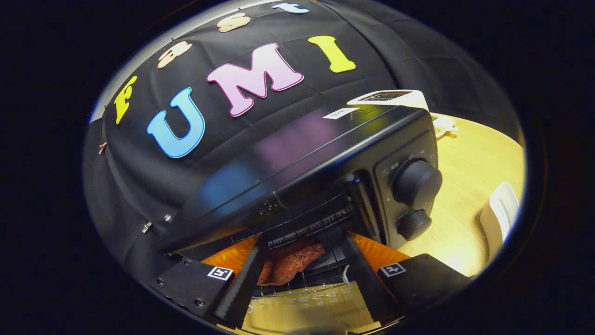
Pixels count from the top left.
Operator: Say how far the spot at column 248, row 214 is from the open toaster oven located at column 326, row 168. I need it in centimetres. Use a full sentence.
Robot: The actual distance between the spot at column 248, row 214 and the open toaster oven located at column 326, row 168 is close to 5.1 centimetres.
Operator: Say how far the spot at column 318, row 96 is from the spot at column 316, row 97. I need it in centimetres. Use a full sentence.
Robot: The actual distance between the spot at column 318, row 96 and the spot at column 316, row 97 is close to 1.0 centimetres.
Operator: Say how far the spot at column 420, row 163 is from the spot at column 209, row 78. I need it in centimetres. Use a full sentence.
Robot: The actual distance between the spot at column 420, row 163 and the spot at column 209, row 78 is close to 78.1 centimetres.
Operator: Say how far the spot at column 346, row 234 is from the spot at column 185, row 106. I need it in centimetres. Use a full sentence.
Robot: The actual distance between the spot at column 346, row 234 and the spot at column 185, row 106 is close to 78.5 centimetres.
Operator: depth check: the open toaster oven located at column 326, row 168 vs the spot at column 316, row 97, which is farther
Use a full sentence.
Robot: Of the open toaster oven located at column 326, row 168 and the spot at column 316, row 97, the more remote from the camera is the spot at column 316, row 97.
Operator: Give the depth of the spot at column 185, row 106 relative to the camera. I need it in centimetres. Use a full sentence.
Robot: Relative to the camera, the spot at column 185, row 106 sits at a depth of 47.0 centimetres.
